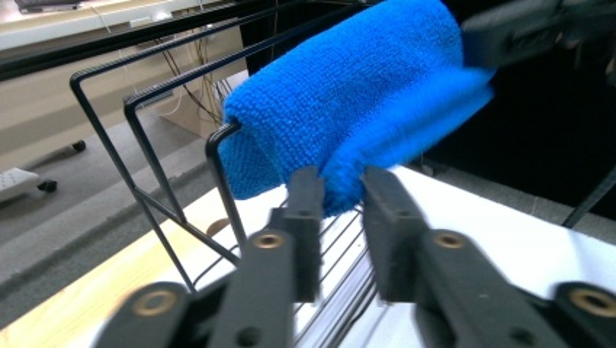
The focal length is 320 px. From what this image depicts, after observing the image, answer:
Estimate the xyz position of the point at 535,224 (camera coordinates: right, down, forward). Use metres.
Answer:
(0.290, 0.064, 0.396)

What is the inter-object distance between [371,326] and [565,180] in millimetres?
1136

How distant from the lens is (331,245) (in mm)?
388

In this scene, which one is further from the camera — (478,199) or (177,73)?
(177,73)

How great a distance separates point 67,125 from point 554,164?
67.93 inches

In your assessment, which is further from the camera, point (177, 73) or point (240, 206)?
point (177, 73)

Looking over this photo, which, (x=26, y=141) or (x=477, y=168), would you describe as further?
(x=477, y=168)

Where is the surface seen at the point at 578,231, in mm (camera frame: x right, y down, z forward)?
(936, 200, 1073)

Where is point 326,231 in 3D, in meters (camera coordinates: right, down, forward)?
(0.025, 0.074, 0.402)

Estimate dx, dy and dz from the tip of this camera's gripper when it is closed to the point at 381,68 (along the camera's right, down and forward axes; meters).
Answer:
(0.023, -0.054, 0.030)

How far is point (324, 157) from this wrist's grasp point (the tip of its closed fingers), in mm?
15

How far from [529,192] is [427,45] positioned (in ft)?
4.259

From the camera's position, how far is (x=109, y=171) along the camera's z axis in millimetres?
1547

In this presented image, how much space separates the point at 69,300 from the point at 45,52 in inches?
26.81

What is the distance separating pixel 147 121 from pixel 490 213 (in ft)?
6.552

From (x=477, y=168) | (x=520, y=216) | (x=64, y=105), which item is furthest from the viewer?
(x=477, y=168)

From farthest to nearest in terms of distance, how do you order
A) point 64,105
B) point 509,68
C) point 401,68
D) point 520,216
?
point 64,105 > point 509,68 > point 520,216 > point 401,68

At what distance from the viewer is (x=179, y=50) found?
133.3 centimetres

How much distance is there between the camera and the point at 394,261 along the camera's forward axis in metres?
0.073

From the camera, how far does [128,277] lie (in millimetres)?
386

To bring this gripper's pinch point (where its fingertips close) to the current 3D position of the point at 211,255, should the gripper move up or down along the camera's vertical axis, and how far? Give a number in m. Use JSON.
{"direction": "down", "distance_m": 0.095}

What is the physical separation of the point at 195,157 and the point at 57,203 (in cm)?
62.0

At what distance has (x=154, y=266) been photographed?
0.396m

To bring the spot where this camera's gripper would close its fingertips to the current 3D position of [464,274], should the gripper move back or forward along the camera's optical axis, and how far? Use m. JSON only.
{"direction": "back", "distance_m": 0.057}

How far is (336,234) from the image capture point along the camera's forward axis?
1.325 ft

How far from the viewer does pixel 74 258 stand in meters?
1.146

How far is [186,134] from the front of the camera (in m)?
1.800
